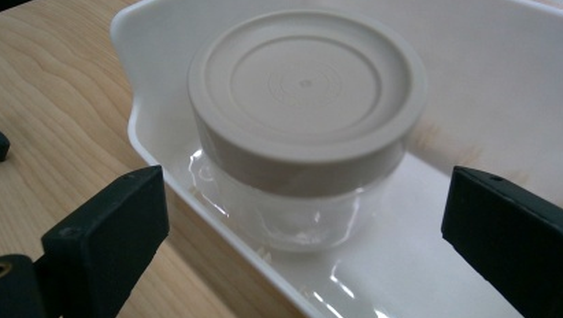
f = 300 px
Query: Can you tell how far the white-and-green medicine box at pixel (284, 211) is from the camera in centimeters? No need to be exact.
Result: I don't see the white-and-green medicine box anywhere in the frame.
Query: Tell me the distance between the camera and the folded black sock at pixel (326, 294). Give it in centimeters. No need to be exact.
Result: I can't see the folded black sock here.
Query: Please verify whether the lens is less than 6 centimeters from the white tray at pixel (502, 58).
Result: No.
